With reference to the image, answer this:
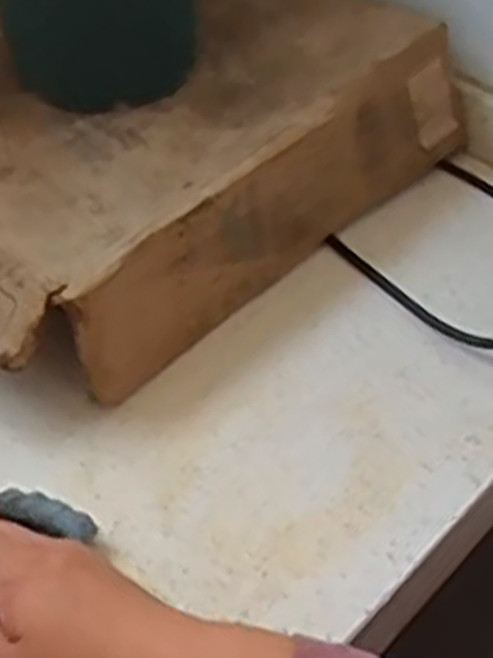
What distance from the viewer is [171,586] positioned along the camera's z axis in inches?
20.31

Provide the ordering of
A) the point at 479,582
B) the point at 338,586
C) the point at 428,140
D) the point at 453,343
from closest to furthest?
1. the point at 338,586
2. the point at 453,343
3. the point at 428,140
4. the point at 479,582

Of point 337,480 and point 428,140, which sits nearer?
point 337,480

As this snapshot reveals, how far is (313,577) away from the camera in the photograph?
51.3cm

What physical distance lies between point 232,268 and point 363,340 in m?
0.092

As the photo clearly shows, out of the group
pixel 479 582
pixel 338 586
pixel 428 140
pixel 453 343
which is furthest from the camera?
pixel 479 582

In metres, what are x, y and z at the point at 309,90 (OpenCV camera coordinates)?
(0.042, -0.158, 0.646)

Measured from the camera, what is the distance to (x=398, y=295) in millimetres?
645

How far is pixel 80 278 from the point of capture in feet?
1.777

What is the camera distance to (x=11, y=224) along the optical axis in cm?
57.2

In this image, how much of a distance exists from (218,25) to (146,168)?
175 millimetres

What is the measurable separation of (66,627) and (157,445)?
0.170 meters

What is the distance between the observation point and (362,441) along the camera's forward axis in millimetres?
568

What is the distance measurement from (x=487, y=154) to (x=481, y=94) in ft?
0.147

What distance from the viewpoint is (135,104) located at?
2.223 ft

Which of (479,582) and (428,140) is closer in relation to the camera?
(428,140)

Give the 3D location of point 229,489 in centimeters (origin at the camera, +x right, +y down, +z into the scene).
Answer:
(-0.9, 8.3, 54.9)

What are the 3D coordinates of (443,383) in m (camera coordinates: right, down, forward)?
(0.116, 0.030, 0.595)

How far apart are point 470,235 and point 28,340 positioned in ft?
1.023

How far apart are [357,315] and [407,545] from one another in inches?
6.19

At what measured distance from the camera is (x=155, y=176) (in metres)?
0.612

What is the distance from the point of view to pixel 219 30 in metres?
0.729
